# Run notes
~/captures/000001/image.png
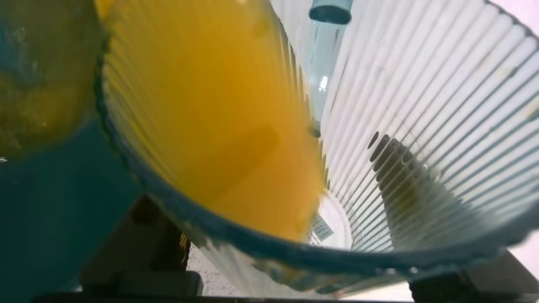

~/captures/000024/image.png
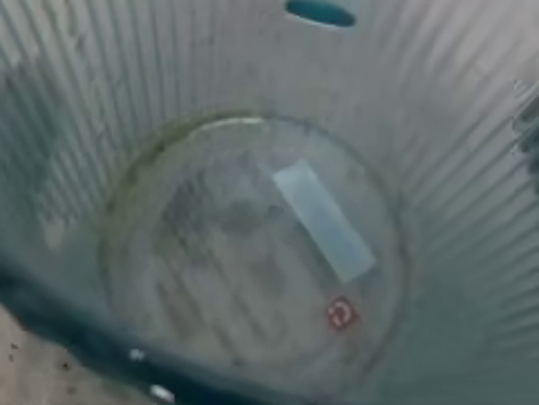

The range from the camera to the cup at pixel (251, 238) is 0.154 metres.
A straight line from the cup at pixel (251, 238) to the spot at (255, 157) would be 0.018 metres long.
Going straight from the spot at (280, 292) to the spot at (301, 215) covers 0.017 metres.
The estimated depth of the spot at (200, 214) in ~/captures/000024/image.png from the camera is 0.154 metres.
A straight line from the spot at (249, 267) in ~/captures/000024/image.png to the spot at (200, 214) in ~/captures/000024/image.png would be 0.015 metres long.
